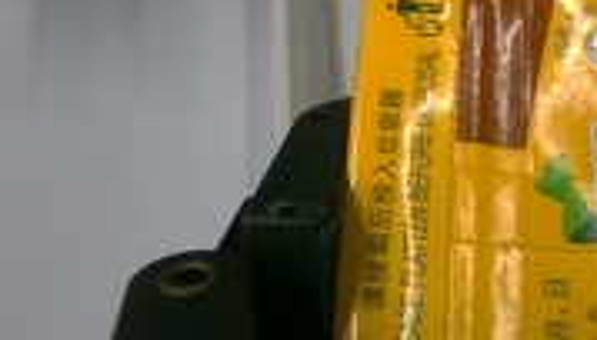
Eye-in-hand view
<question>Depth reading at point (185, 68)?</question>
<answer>About 11.1 in.</answer>
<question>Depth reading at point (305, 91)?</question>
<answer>About 10.0 in.</answer>
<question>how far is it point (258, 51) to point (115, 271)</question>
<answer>About 3.6 in.</answer>
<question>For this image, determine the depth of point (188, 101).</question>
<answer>About 11.0 in.</answer>
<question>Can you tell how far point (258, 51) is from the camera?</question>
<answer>About 11.0 in.</answer>
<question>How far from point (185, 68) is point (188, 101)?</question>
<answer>About 0.5 in.</answer>
